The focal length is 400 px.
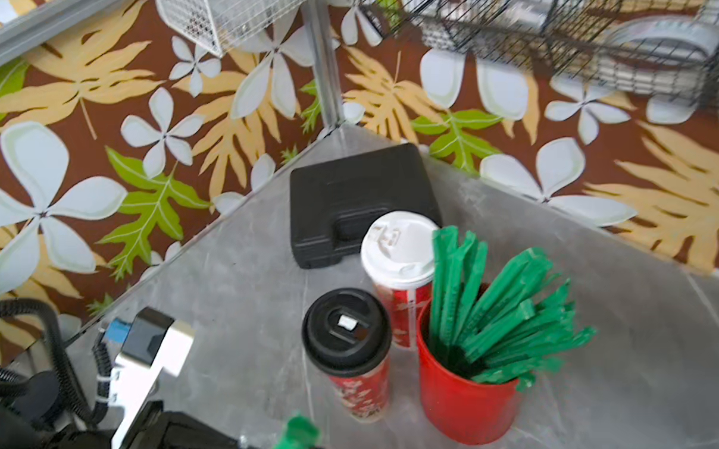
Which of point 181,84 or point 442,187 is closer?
point 181,84

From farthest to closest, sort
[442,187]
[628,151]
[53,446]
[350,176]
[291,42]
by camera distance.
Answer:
[291,42] → [442,187] → [350,176] → [628,151] → [53,446]

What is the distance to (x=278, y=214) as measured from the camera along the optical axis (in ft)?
2.50

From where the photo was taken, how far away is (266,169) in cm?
89.0

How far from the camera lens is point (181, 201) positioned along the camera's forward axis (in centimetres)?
74.9

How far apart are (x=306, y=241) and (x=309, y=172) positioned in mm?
154

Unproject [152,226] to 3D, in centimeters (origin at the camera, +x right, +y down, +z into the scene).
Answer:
(-40.4, 0.3, 72.1)

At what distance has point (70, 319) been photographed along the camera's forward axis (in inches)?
26.00

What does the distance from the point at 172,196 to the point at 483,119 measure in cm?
56.5

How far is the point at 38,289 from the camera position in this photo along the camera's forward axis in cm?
59.2

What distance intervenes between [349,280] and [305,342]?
0.845 feet

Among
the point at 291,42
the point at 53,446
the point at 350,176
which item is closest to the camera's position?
the point at 53,446

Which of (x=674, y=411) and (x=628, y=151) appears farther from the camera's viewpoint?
(x=628, y=151)

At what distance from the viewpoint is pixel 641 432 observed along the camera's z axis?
47.7 cm

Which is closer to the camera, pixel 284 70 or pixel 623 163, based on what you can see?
pixel 623 163

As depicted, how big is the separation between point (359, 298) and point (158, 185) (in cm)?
49.2

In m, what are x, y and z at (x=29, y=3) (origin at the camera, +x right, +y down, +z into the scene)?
(-0.419, -0.263, 0.453)

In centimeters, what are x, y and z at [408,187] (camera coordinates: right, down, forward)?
(7.0, -5.4, 66.8)

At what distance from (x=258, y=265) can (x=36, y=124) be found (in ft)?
1.28

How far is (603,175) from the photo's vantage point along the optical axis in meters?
0.64

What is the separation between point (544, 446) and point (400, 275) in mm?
244

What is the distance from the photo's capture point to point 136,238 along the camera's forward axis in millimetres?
701

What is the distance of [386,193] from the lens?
66.3 cm
